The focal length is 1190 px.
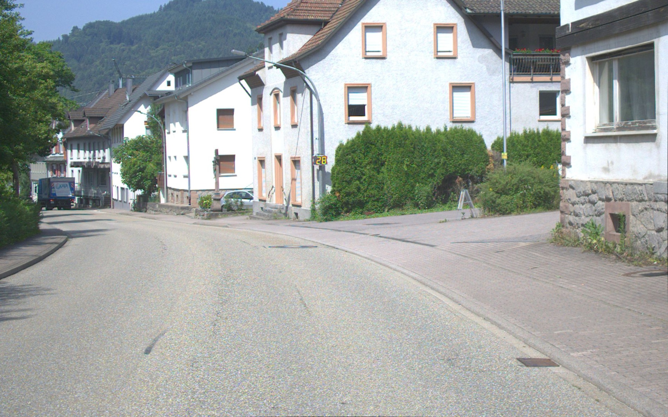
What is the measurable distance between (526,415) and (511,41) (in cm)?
4831

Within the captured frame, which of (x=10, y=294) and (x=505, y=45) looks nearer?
(x=10, y=294)

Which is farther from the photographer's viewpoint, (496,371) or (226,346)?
(226,346)

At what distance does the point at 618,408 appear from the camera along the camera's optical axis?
8474 millimetres

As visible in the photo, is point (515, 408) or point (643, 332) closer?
point (515, 408)

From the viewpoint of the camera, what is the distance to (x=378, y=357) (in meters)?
10.7

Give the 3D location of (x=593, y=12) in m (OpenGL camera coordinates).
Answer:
(4.60, 3.35, -20.92)

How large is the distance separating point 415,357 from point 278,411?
9.22ft

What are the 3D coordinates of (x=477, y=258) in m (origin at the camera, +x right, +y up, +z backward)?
(2.70, -1.01, -22.10)

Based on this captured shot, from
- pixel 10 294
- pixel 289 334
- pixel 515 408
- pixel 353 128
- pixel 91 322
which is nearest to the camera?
pixel 515 408

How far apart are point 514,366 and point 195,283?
9239 mm

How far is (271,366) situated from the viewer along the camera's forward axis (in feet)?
33.2

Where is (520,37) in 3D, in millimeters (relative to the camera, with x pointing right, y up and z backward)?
(8746, 7677, -55175)

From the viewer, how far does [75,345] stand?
38.4 ft

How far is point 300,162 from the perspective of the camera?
55991mm

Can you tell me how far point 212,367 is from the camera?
32.9 feet

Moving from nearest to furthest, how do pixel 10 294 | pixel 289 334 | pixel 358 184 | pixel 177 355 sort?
1. pixel 177 355
2. pixel 289 334
3. pixel 10 294
4. pixel 358 184

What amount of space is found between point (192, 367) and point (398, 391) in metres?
1.93

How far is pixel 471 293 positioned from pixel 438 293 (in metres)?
0.72

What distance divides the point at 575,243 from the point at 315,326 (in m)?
9.87

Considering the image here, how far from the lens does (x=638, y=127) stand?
19.4 metres

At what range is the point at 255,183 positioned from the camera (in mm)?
77505

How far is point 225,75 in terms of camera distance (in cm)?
7629
